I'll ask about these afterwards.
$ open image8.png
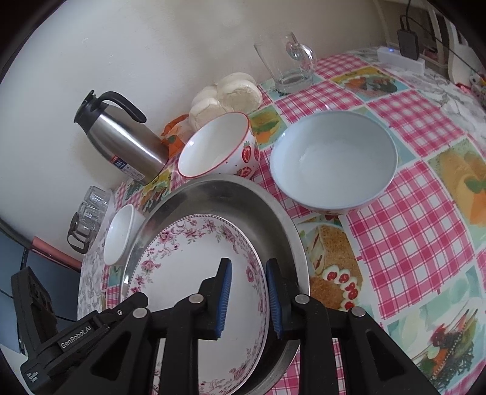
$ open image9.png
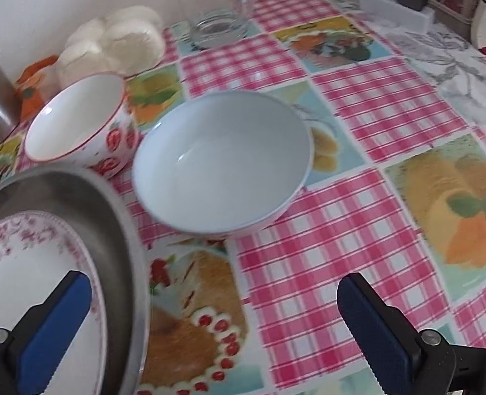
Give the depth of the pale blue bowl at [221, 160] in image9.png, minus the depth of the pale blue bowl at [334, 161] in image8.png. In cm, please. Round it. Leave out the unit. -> 5
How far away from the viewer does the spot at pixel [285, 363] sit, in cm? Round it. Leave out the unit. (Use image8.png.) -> 8
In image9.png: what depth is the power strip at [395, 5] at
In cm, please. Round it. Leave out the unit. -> 32
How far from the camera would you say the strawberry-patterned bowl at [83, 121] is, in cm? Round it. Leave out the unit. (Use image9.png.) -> 27
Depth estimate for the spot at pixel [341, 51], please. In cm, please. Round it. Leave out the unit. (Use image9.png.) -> 30
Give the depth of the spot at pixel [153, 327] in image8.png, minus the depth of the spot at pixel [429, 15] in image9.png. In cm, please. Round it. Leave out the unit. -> -23
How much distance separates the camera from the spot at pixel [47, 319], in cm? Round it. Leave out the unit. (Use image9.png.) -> 7
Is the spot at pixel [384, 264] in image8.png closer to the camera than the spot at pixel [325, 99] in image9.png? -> Yes
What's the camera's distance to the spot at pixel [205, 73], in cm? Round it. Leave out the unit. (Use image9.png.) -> 32
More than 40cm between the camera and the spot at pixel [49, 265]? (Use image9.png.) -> No
